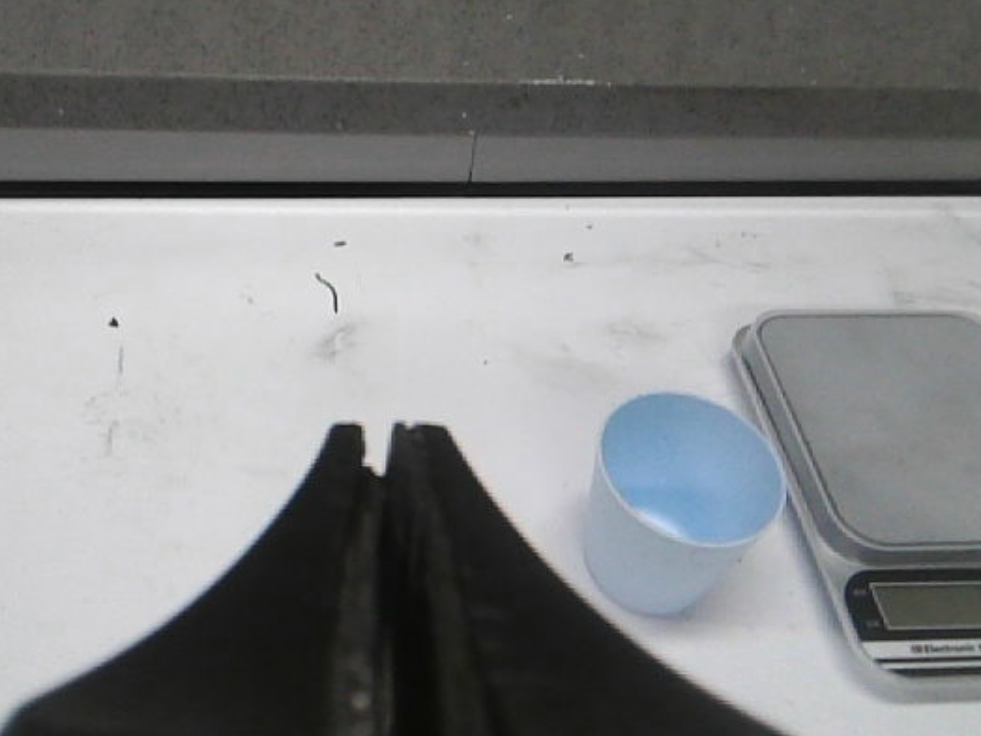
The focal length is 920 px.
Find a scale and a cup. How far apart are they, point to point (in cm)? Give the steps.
Scale: at (877, 401), depth: about 46.6 cm
Cup: at (686, 491), depth: about 44.1 cm
Gap across the image: about 11.1 cm
Depth gap = 46.6 - 44.1 = 2.5 cm
Straight-line distance = sqrt(gap across the image^2 + depth gap^2) = sqrt(11.1^2 + 2.5^2) = 11.4 cm
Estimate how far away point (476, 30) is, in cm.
60.0
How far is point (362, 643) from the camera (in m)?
0.08
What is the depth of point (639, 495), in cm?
45.2
